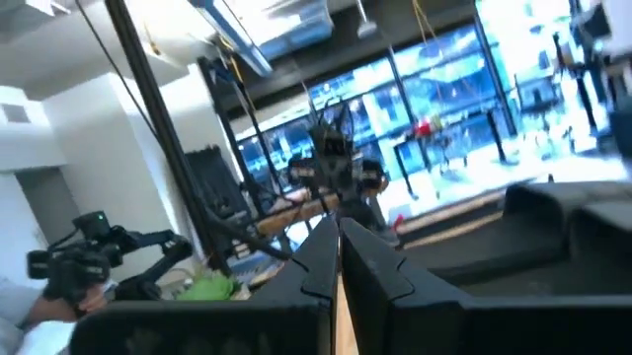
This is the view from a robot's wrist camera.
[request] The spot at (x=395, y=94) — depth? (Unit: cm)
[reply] Approximately 414.5 centimetres.
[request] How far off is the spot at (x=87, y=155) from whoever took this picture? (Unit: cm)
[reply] Approximately 366.3 centimetres.
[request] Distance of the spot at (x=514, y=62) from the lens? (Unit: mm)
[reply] Approximately 3880 millimetres.
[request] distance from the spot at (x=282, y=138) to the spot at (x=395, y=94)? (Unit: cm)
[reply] Approximately 154.6 centimetres.
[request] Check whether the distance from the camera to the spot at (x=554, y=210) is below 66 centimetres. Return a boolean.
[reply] True
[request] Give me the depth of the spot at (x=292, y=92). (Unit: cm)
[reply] Approximately 423.9 centimetres.
